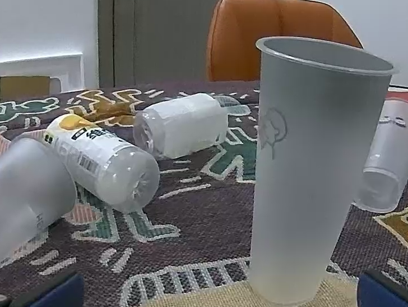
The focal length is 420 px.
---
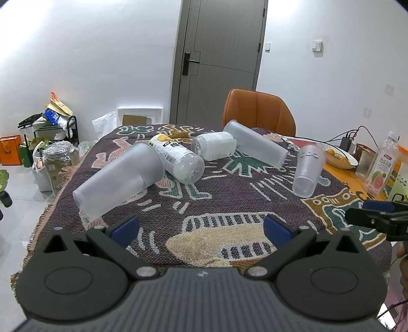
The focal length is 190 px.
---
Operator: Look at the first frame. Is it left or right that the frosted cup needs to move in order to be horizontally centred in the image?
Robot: left
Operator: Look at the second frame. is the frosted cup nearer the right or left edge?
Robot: left
